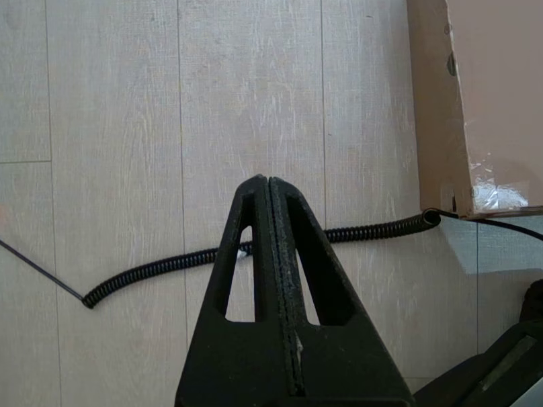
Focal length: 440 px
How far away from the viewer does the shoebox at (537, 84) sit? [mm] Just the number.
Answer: 482
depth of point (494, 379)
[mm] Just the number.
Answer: 416
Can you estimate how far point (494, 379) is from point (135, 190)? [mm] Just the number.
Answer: 510
